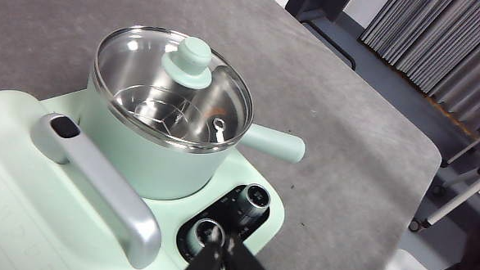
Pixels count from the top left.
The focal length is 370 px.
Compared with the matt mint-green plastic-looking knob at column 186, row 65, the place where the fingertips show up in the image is lower.
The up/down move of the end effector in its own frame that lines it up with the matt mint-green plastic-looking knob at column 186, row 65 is 3.3 centimetres up.
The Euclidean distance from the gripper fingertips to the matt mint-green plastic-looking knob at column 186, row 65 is 23.2 centimetres.
